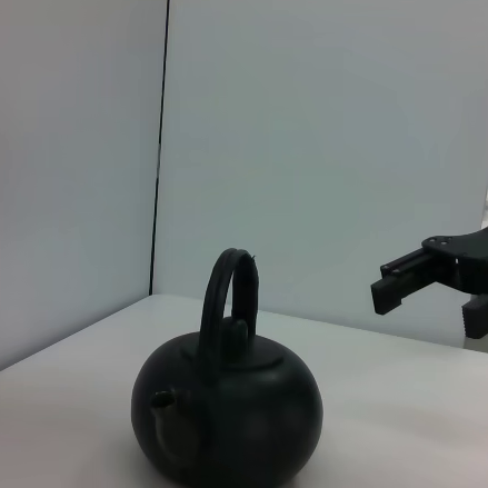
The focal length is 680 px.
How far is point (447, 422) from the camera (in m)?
0.582
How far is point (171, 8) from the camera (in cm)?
83.8
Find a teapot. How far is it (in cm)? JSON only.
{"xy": [227, 404], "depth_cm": 43.1}
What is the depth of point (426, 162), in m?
0.762
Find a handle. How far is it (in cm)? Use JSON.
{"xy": [235, 262], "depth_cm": 46.2}
